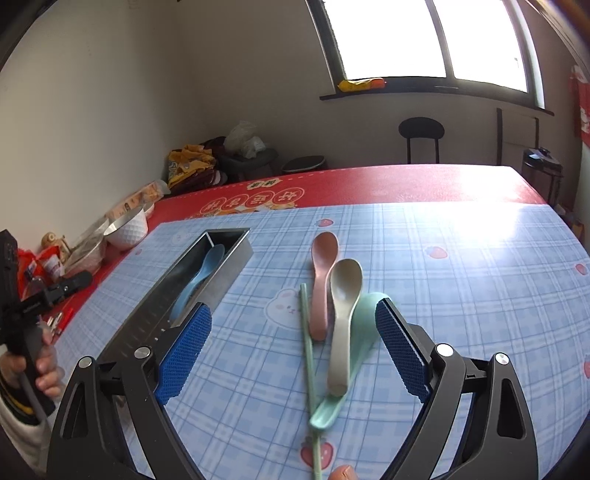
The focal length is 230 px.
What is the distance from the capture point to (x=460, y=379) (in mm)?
48

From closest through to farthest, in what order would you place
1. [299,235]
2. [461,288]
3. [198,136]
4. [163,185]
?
[461,288] < [299,235] < [163,185] < [198,136]

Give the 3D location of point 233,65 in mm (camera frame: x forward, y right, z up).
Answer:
(1014, -340, 1070)

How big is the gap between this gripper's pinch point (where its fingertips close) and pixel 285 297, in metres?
0.13

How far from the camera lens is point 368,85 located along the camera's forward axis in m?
0.90

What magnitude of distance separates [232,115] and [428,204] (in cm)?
129.3

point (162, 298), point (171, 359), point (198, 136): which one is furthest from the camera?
point (198, 136)

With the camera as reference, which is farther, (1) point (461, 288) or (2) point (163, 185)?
(2) point (163, 185)

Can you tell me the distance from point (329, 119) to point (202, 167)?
708mm

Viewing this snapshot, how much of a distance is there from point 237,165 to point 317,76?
0.65 meters

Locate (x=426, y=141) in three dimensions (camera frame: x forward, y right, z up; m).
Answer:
(0.955, 0.714, 0.542)

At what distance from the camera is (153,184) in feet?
2.72

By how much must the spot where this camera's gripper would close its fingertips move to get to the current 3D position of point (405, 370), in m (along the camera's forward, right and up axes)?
(-0.059, 0.043, -0.012)

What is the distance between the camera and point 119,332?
20.8 cm

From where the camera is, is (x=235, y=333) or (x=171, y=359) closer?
(x=171, y=359)

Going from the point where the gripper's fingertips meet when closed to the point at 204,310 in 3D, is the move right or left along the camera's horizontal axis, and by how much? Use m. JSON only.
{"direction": "left", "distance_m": 0.044}

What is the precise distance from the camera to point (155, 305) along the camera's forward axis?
0.866ft

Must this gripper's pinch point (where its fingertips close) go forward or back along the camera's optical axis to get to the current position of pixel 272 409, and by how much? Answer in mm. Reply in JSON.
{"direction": "forward", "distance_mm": 23}

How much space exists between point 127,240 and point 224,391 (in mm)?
518

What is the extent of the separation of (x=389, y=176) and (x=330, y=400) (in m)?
0.45

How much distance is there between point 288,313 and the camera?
236mm

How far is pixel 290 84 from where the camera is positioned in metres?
1.03

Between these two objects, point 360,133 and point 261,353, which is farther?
point 360,133

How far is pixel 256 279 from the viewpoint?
0.964 ft

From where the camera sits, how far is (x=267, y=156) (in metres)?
1.15

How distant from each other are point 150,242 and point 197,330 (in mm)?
526

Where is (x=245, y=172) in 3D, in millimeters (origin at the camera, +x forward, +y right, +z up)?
(1120, -233, 373)
